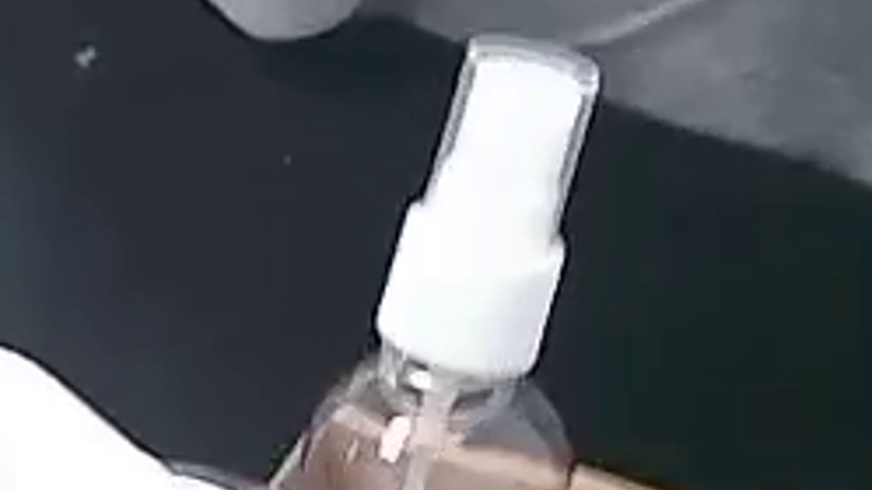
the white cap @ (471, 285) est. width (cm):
1.8
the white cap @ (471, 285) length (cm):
4.5
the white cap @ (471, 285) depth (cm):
21.4
